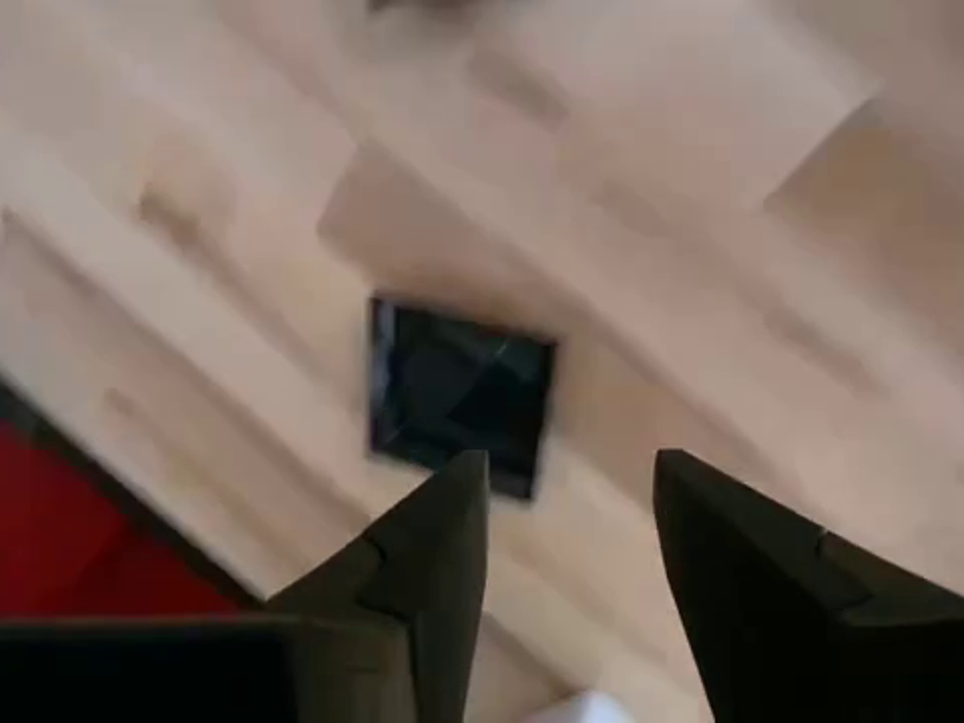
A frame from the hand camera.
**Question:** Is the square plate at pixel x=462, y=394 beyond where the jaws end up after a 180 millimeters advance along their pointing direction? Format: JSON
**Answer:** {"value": false}

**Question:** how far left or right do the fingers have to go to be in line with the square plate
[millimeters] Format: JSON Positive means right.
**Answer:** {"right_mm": -30}

